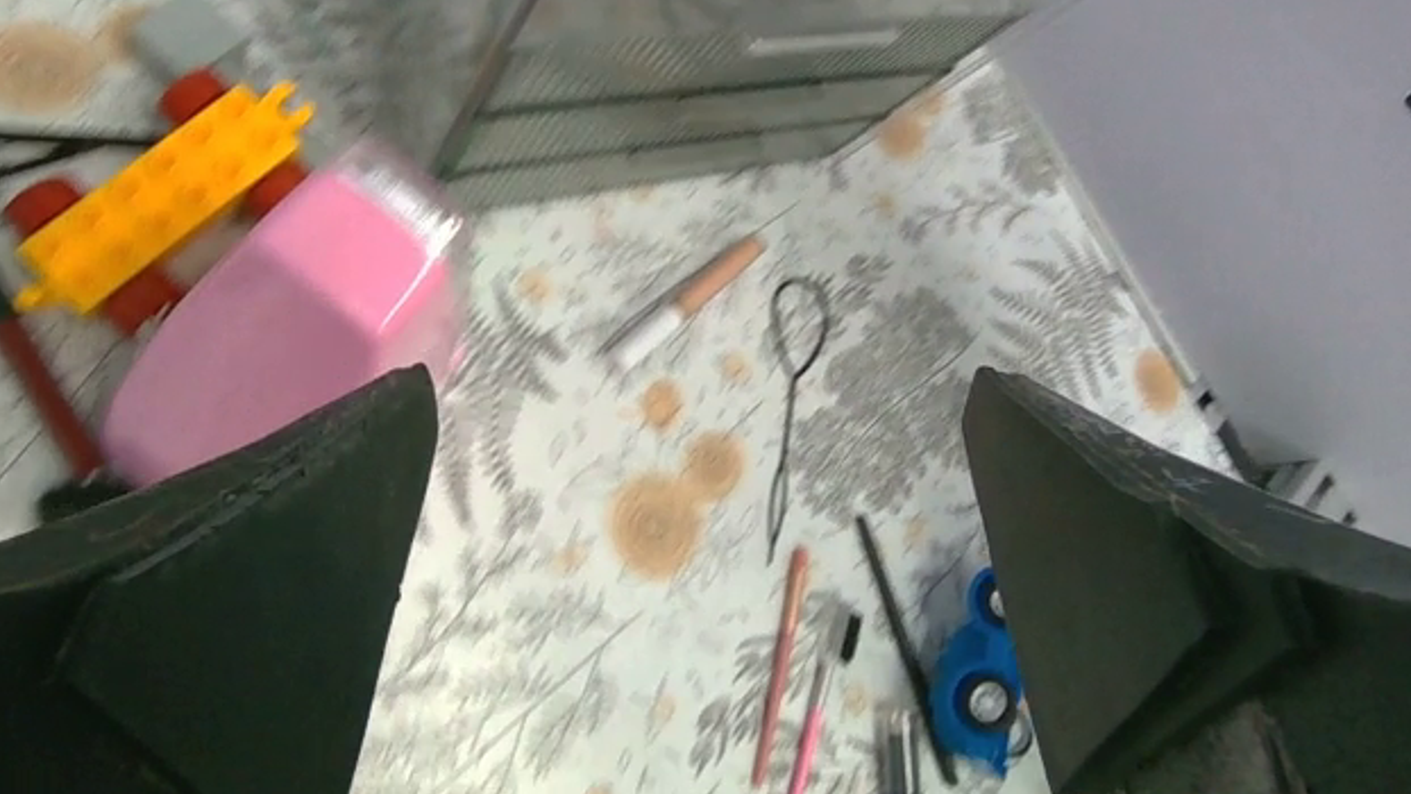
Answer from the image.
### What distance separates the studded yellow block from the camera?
About 35.6 cm

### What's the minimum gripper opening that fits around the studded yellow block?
About 3.3 cm

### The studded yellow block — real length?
About 11.6 cm

